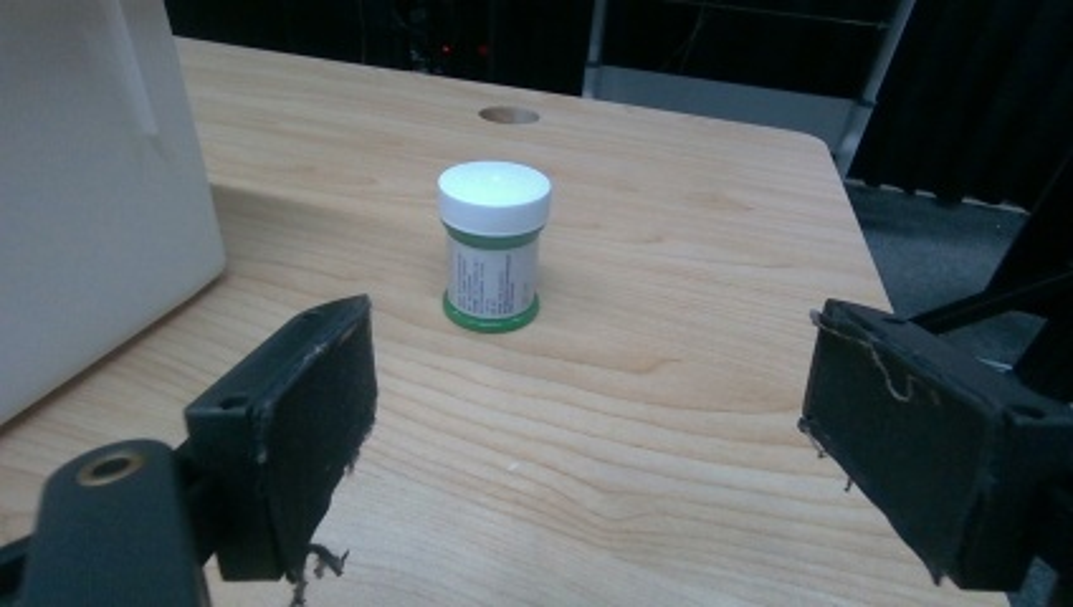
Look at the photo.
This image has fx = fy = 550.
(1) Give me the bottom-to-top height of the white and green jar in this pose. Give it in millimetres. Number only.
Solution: 55
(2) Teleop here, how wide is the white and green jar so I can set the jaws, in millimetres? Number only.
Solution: 33
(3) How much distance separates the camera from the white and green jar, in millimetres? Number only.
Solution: 189
